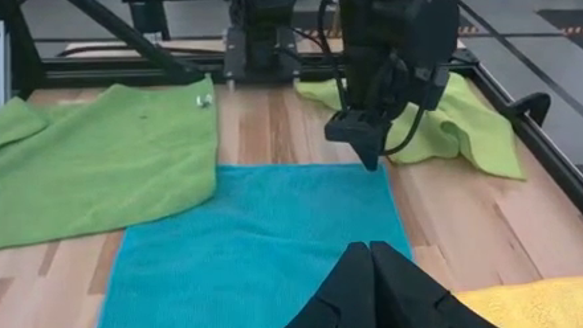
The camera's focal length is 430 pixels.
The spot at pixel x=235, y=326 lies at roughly 37.1 cm from the camera.
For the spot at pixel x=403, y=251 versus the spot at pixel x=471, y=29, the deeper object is the spot at pixel x=471, y=29.
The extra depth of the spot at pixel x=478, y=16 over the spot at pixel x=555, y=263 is 319.9 cm.
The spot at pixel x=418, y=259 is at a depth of 43.0 cm.
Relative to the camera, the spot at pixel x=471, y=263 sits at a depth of 42.4 cm.
